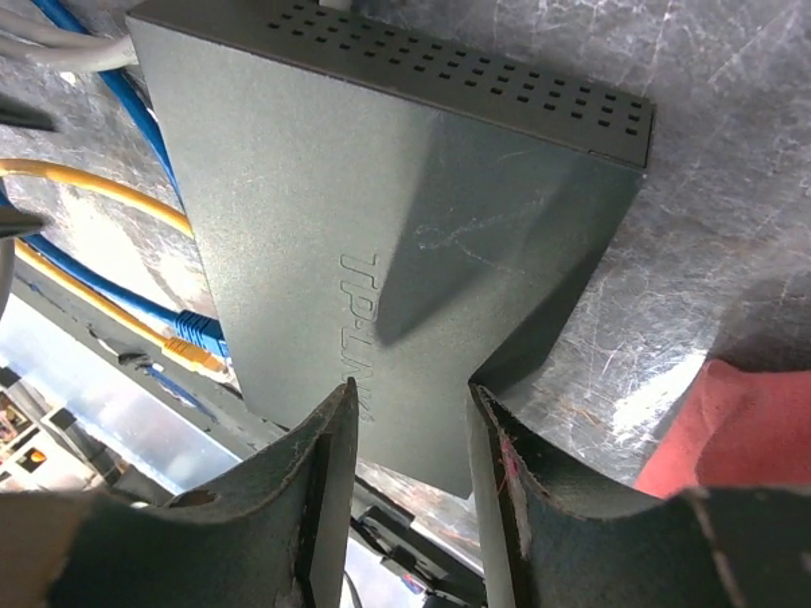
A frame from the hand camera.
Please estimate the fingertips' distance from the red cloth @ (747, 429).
approx. 0.082 metres
